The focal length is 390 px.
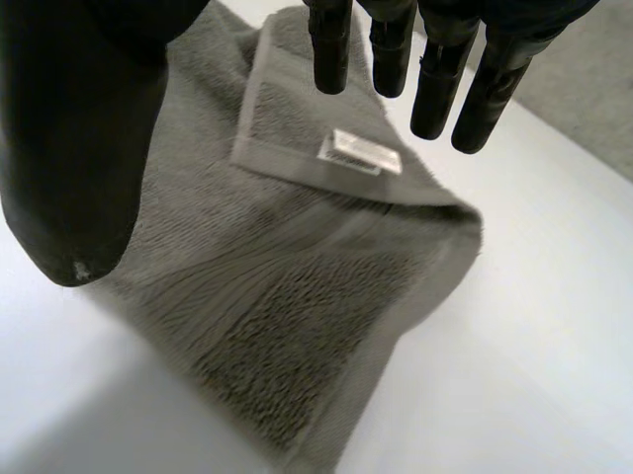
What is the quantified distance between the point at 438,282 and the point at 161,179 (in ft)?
0.558

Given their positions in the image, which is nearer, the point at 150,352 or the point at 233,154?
the point at 150,352

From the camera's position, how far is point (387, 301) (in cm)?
20.2

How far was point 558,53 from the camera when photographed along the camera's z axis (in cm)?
58.5

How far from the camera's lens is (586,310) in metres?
0.308

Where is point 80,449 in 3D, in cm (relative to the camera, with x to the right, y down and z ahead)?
(-7.8, 7.3, 13.0)

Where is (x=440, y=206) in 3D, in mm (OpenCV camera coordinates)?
(89, -19, 270)

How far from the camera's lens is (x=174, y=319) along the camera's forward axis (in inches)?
6.29

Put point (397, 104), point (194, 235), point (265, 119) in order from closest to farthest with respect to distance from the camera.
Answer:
point (194, 235), point (265, 119), point (397, 104)

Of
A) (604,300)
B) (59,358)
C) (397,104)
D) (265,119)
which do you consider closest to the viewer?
(59,358)

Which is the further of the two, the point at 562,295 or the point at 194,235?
the point at 562,295

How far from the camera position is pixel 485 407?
0.205 meters

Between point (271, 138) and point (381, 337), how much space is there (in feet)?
0.457

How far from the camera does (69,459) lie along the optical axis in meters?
0.128

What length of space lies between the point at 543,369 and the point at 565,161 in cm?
40.6

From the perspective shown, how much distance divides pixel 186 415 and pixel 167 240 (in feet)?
0.262

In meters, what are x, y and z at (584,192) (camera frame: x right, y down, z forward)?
(0.341, -0.053, 0.486)

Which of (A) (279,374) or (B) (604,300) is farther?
(B) (604,300)

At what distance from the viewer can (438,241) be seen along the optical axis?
0.830 ft

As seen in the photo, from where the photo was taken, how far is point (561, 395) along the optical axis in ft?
0.770

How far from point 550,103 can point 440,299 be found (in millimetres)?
550

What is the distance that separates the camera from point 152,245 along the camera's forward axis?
18.2 centimetres

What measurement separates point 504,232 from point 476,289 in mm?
96
